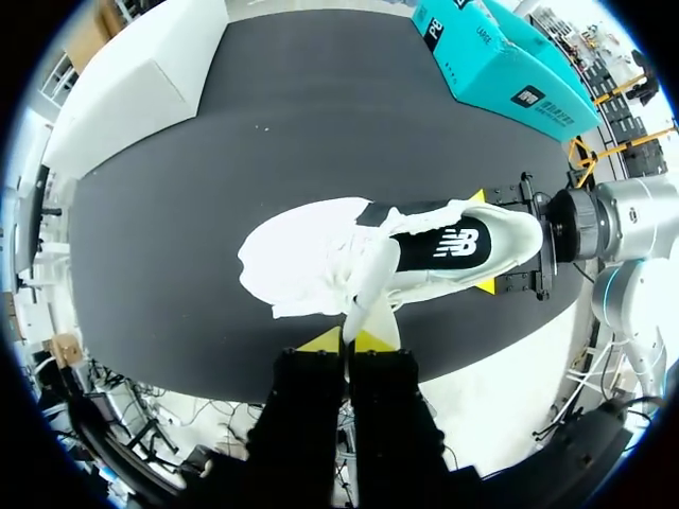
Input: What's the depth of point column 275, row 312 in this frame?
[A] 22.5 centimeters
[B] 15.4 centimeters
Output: A
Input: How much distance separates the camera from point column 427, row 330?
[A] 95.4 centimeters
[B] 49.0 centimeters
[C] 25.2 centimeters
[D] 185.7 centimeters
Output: C
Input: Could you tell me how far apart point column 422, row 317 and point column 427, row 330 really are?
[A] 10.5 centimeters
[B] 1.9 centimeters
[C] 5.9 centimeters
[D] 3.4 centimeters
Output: B
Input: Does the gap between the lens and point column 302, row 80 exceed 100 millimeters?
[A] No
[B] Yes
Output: B
